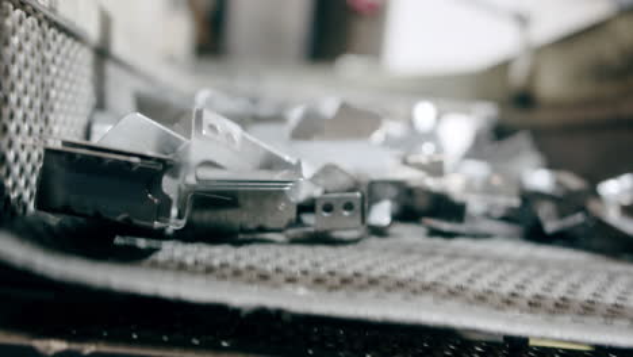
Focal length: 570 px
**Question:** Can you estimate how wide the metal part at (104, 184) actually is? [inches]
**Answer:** 1.0 in.

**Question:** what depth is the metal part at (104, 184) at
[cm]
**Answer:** 21.3 cm.

